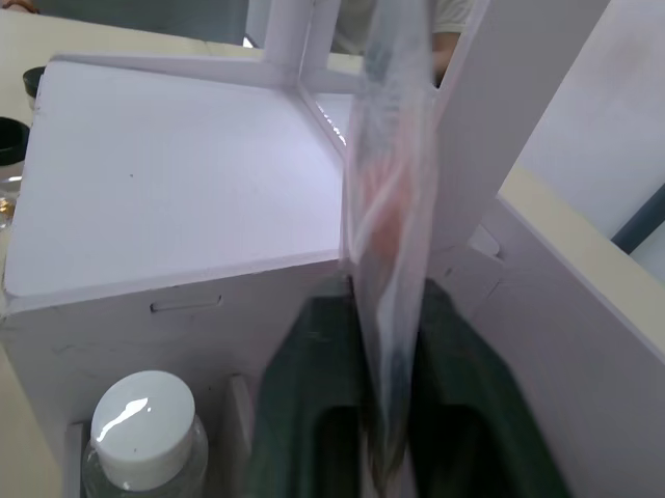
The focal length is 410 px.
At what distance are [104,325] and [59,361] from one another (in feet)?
0.062

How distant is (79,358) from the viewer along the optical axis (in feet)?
0.390

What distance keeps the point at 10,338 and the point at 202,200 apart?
2.68 inches

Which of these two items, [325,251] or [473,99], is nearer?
[473,99]

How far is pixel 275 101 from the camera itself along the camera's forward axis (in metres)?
0.222

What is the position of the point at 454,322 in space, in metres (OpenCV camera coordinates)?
(0.020, 0.013, 0.068)

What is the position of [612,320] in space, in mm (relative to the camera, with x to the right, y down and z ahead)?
(100, 27, 147)

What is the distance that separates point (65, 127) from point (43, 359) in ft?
0.307

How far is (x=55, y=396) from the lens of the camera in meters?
0.124

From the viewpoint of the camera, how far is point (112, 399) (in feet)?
0.323

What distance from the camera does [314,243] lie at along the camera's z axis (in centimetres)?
13.9

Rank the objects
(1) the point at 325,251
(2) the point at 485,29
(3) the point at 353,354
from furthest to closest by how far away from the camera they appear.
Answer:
(1) the point at 325,251 → (2) the point at 485,29 → (3) the point at 353,354

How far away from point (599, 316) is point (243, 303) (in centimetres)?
13.1

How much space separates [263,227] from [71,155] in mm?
77

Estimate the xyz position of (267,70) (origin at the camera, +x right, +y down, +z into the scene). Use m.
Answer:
(-0.041, -0.105, 0.243)

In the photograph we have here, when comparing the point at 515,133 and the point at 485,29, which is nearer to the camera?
the point at 485,29

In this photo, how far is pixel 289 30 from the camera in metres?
0.235

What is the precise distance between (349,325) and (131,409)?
0.066 meters

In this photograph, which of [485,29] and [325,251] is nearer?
[485,29]

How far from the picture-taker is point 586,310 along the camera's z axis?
158mm

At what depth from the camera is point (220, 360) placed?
0.465ft

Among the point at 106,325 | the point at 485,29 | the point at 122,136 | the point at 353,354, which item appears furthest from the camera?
the point at 122,136

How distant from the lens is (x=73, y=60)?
199 mm
